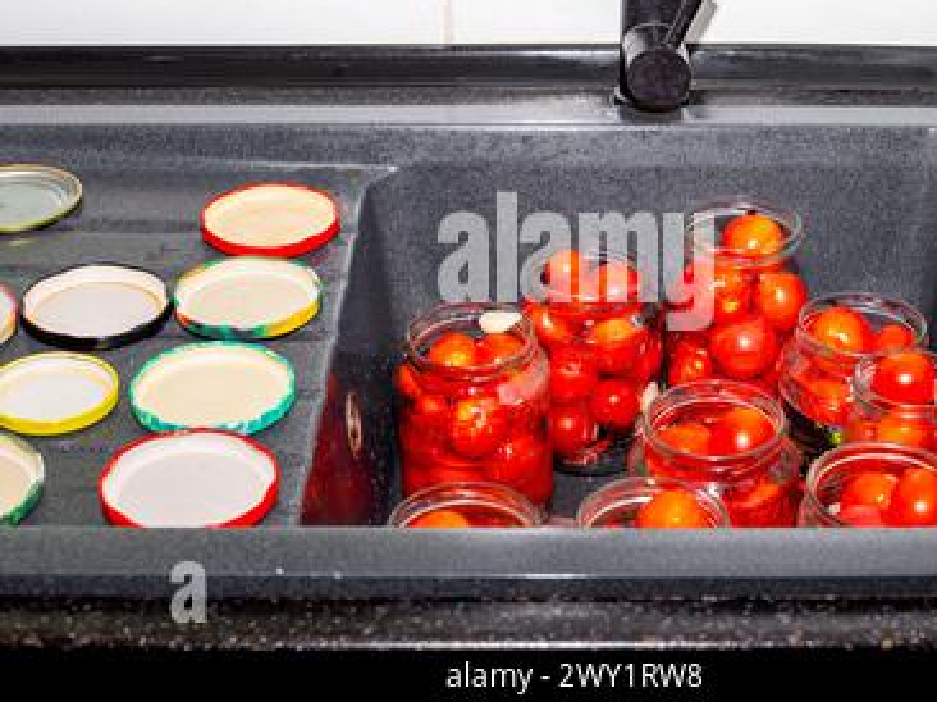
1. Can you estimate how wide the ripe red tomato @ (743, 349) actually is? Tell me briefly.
Around 4 cm, I'd say.
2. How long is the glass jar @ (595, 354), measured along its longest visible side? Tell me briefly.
Maybe 14 cm.
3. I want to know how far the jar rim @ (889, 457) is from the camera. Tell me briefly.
136 cm.
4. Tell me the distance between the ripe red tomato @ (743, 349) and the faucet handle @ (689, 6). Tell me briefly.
22 cm
